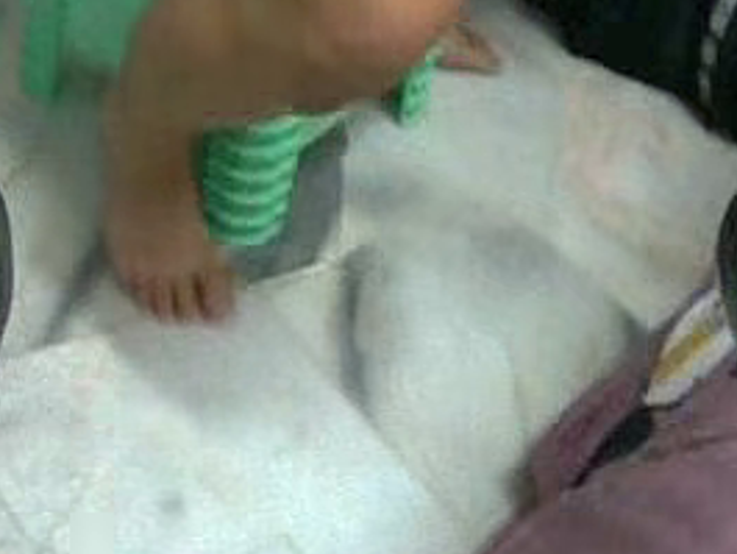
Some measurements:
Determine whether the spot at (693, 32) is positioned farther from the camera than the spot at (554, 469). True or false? True.
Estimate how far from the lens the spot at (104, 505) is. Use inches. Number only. 34.0
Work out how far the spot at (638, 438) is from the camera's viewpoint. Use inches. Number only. 28.9
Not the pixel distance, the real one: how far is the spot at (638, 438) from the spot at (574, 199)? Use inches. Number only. 18.9
